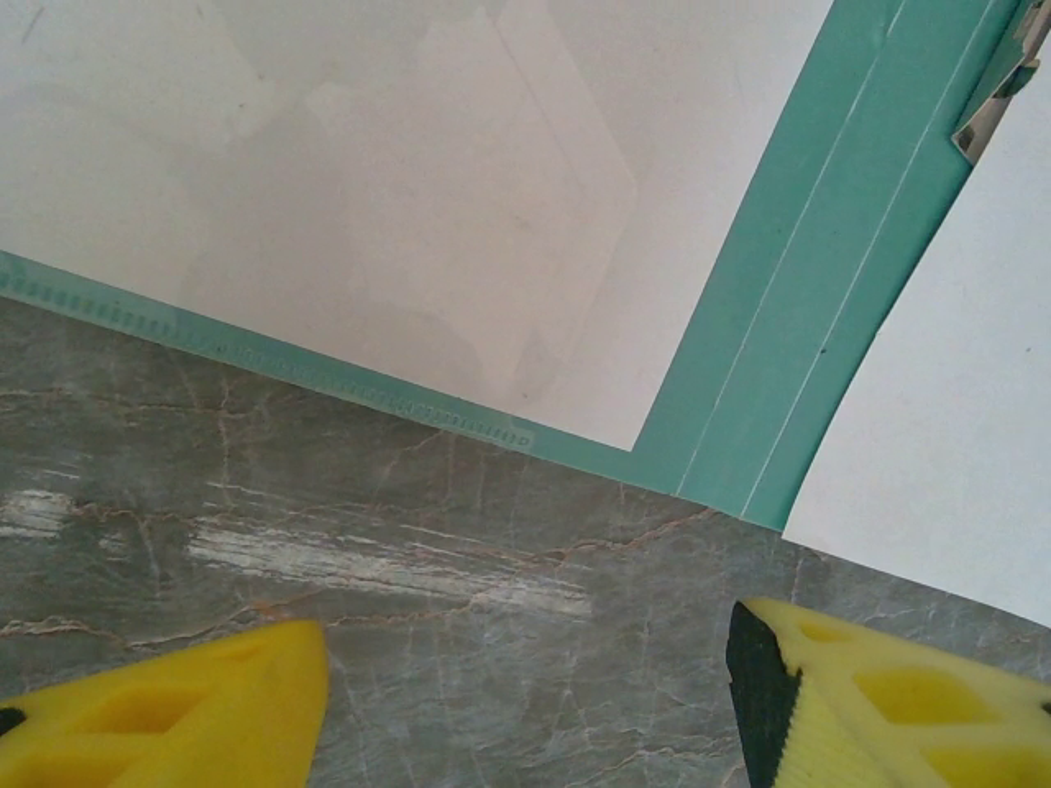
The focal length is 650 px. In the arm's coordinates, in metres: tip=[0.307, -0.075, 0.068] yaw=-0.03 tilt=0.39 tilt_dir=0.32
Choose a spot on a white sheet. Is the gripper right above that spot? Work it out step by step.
White sheet: pixel (472, 201)
Where the gripper would land: (435, 478)
Error right in the image ~ 0.010 m
Error up in the image ~ 0.059 m
Image right, in the arm's axes = (cos(yaw), sin(yaw)) = (cos(-0.03), sin(-0.03)) = (1.000, -0.030)
Image up, in the arm's axes = (-sin(yaw), cos(yaw)) = (0.030, 1.000)
Move = error right * image right + error up * image up = 0.010 * (1.000, -0.030) + 0.059 * (0.030, 1.000) = (0.012, 0.059) m
Goal = tip + move = (0.307, -0.075) + (0.012, 0.059) = (0.319, -0.016) m
Length of the move = sqrt(0.012**2 + 0.059**2) = 0.060 m
Lined up (within 0.02 m)? 0.060 >= 0.02, so no
